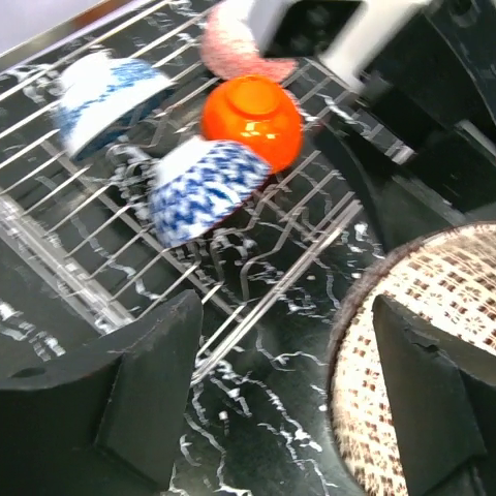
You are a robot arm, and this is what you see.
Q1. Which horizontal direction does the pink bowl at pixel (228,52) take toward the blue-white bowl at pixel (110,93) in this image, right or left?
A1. left

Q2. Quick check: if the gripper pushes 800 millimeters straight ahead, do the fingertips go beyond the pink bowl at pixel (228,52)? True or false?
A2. true

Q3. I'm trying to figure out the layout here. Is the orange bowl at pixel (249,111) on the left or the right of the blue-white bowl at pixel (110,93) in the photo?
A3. right

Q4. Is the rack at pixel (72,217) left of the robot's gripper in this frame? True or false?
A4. true

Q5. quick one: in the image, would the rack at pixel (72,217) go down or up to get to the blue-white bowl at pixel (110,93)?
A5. up

